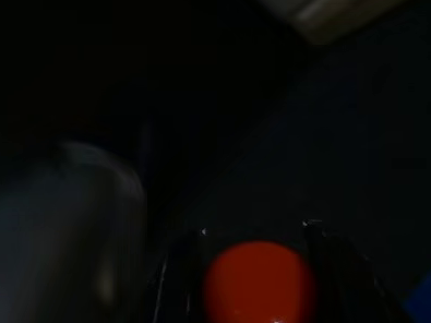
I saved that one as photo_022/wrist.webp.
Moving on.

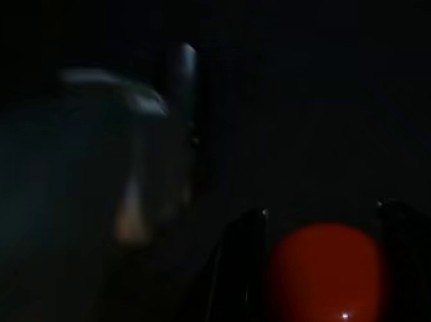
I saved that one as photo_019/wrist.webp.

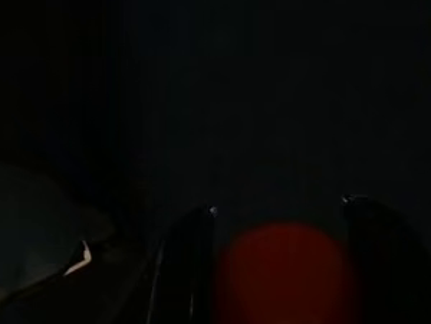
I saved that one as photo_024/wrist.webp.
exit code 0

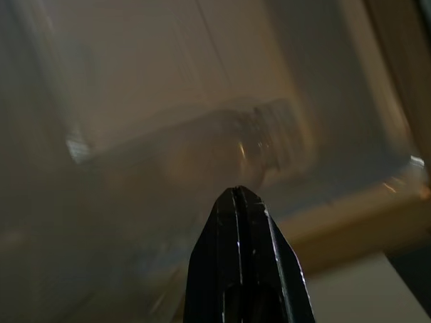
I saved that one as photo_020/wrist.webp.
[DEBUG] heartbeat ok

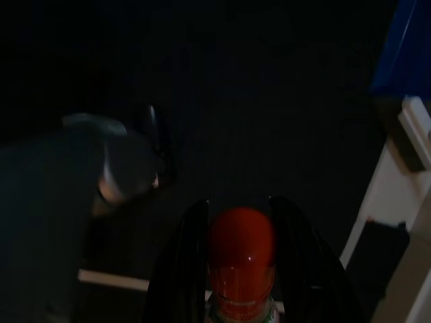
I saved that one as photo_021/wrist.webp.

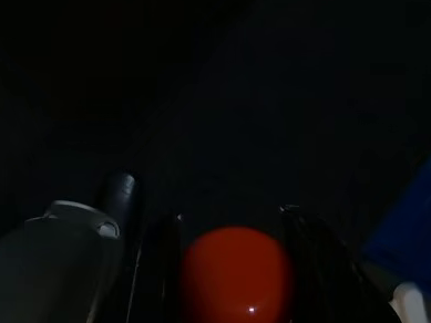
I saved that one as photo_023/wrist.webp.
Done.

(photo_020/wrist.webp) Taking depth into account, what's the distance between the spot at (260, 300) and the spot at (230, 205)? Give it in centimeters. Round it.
3 centimetres
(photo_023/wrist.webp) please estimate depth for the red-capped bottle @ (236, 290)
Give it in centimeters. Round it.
8 centimetres
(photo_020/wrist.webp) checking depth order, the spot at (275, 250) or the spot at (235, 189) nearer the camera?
the spot at (275, 250)
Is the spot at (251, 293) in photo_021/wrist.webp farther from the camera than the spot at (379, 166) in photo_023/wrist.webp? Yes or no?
no
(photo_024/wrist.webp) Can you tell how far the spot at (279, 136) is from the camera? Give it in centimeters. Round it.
61 centimetres
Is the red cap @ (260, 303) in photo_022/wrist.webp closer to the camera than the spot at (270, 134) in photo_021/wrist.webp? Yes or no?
yes
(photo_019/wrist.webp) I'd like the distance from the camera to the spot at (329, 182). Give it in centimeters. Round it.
58 centimetres
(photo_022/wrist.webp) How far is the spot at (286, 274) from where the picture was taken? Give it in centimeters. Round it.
9 centimetres
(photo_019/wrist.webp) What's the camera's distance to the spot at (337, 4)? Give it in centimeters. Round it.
57 centimetres
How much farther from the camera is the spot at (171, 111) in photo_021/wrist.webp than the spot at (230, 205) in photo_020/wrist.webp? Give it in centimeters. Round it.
52 centimetres
